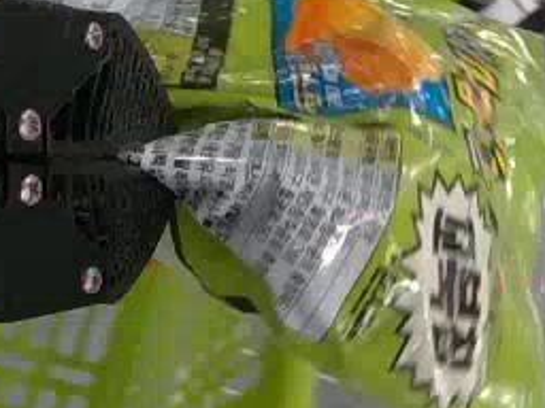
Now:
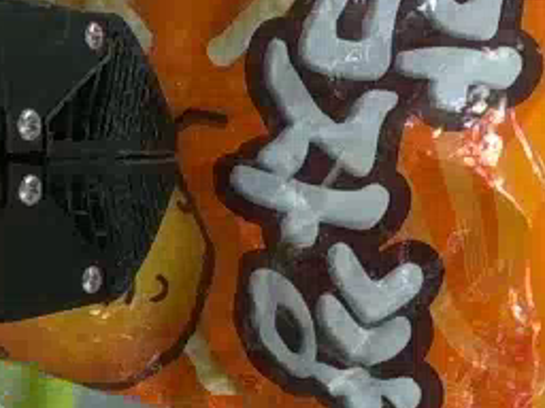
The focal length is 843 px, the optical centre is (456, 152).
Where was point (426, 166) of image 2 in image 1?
moved
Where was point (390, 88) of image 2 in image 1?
moved
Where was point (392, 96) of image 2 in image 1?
moved
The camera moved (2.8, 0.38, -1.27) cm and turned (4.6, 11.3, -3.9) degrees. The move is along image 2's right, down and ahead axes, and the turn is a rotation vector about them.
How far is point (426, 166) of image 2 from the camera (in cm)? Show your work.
Same point in image 1: it moved, so can't triangulate
Depth by eye ≈ 15.4 cm
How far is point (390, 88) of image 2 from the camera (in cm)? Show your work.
Same point in image 1: it moved, so can't triangulate
Depth by eye ≈ 15.9 cm
